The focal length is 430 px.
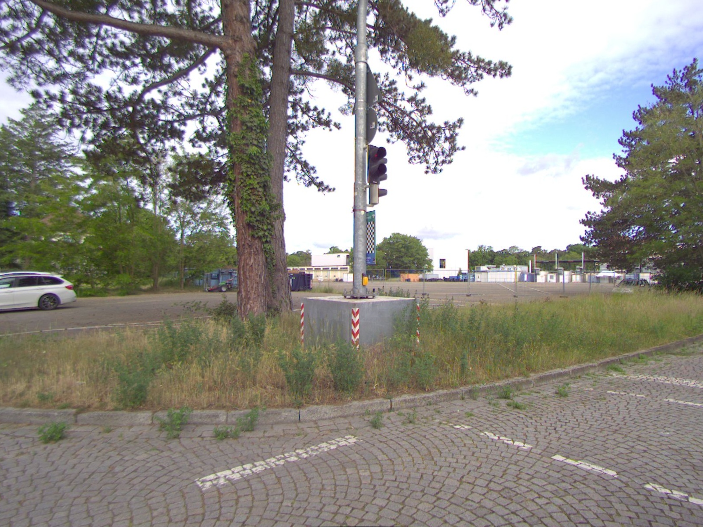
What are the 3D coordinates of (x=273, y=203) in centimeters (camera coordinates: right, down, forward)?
(-169, -124, 941)

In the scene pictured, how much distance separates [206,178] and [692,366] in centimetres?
1513

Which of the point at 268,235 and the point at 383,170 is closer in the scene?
the point at 383,170

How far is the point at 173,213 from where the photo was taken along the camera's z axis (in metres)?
31.0

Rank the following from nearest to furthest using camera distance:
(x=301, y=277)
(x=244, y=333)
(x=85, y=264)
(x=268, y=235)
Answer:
(x=244, y=333)
(x=268, y=235)
(x=85, y=264)
(x=301, y=277)

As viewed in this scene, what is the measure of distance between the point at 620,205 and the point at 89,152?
110 feet

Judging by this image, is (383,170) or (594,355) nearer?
(383,170)

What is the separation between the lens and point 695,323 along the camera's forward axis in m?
12.3

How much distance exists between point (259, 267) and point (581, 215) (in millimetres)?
37587

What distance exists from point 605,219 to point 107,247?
35.4 meters

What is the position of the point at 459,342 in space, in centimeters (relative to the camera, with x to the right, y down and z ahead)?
(181, 127, 720)

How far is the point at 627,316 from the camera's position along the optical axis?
10.7 m

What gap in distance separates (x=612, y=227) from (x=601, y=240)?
1346mm

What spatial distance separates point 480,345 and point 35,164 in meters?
91.4

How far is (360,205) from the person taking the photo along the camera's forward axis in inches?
279

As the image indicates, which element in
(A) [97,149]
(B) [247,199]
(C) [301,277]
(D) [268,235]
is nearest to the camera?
(B) [247,199]

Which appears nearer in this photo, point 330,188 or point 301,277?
point 330,188

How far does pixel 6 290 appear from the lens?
17.0 m

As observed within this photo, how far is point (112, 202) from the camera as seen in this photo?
2507 cm

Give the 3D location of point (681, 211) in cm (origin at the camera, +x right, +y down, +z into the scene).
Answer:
(2219, -340, 2858)

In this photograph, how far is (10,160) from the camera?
73237mm

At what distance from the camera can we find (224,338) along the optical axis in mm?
6642

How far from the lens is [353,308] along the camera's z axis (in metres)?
6.18
